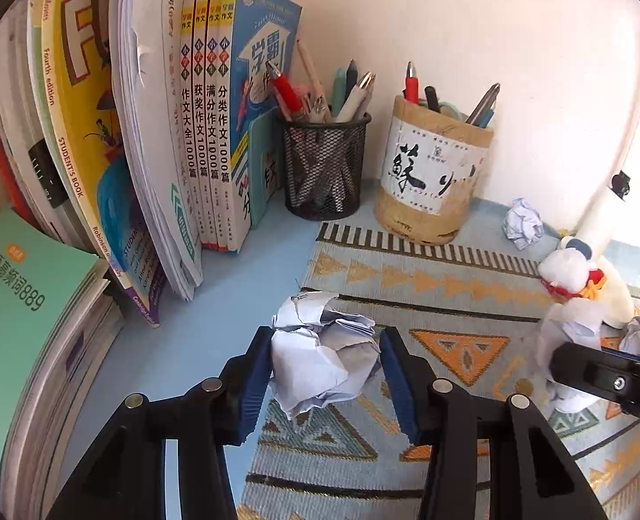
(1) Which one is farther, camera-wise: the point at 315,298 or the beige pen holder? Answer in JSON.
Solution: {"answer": "beige pen holder"}
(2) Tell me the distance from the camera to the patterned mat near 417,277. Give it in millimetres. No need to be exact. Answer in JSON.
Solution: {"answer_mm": 213}
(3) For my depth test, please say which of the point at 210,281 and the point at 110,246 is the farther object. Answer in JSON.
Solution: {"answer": "point at 210,281"}
